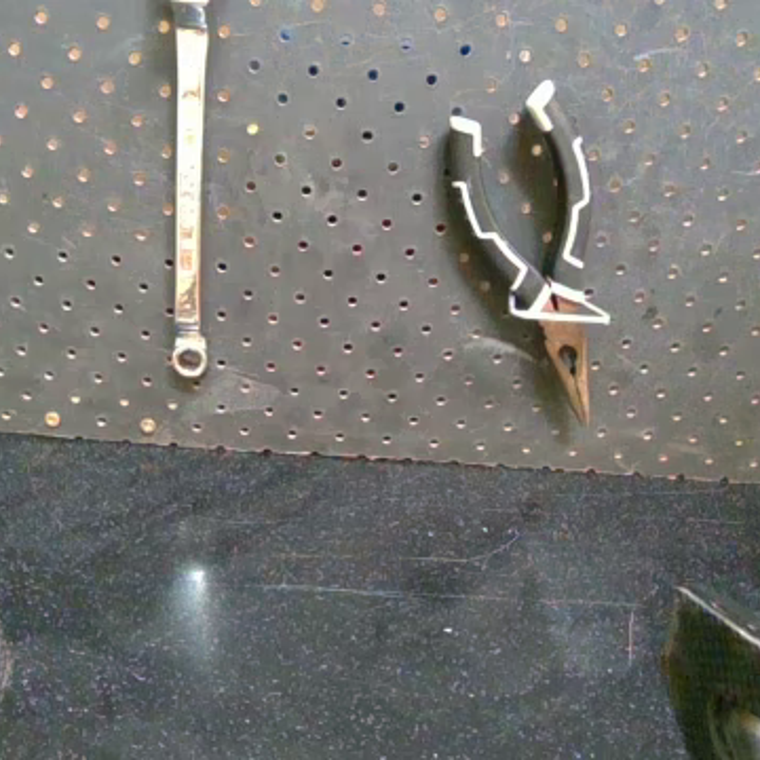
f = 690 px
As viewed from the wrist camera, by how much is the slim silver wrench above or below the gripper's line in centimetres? 6.5 centimeters up.
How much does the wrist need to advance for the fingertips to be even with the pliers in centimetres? 24.5 centimeters.
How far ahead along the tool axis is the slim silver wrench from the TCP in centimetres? 24.5 centimeters.
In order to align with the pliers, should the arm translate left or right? Right.
